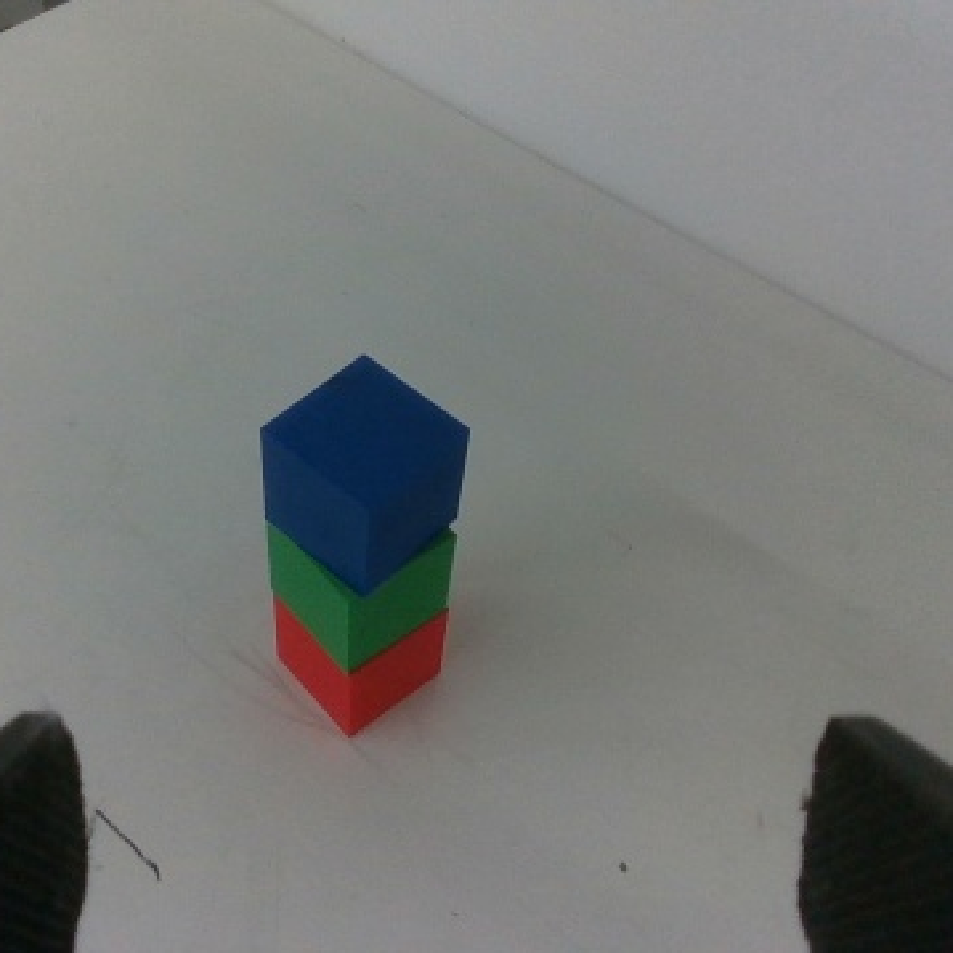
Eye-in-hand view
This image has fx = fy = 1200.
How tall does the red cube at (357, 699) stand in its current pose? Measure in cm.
4.4
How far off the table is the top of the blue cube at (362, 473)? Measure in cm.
15.3
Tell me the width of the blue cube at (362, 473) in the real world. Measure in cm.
6.9
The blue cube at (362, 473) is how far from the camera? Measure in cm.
38.3
